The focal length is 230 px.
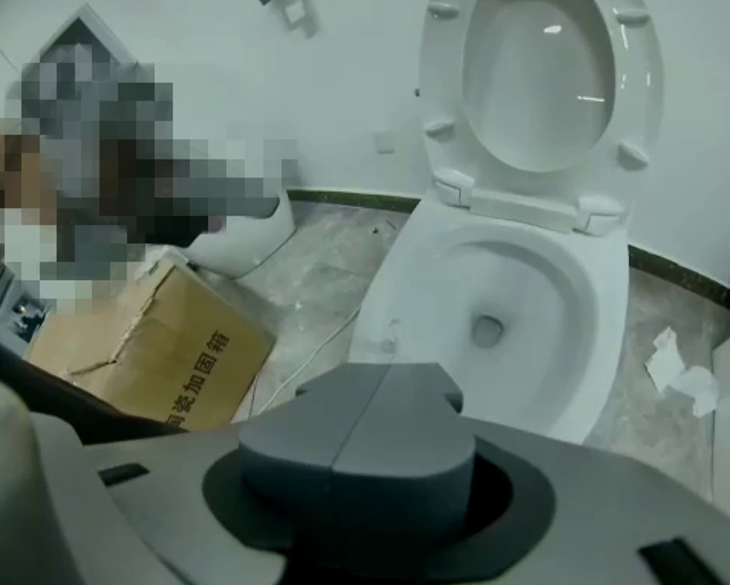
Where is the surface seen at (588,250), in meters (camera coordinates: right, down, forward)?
(0.335, -0.064, 0.256)

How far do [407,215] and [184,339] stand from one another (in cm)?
97.2

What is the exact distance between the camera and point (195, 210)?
0.480 feet

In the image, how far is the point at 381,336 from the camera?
300mm

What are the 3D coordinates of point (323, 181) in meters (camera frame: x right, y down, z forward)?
(-0.233, -0.607, 1.193)

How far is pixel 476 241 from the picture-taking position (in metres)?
0.380

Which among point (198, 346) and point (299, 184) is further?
point (299, 184)

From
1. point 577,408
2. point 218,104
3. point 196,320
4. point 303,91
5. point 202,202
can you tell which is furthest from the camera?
point 218,104

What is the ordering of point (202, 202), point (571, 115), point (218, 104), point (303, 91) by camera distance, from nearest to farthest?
1. point (202, 202)
2. point (571, 115)
3. point (303, 91)
4. point (218, 104)

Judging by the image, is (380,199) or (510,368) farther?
(380,199)

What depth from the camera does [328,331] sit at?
2.636 feet

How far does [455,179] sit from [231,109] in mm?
1437

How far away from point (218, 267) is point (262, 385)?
664 millimetres

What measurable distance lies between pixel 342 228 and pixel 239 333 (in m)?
0.683

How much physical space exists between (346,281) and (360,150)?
21.91 inches

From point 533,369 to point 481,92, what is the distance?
46.3 centimetres

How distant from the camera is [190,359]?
0.568 m

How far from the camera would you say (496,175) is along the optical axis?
1.010 ft

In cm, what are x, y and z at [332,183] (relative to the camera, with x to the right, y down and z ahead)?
(-17.7, -58.2, 116.2)

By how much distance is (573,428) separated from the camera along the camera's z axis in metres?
0.159

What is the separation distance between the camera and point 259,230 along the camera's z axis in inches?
41.97

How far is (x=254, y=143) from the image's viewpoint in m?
0.903

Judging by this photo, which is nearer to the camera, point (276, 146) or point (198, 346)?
point (198, 346)
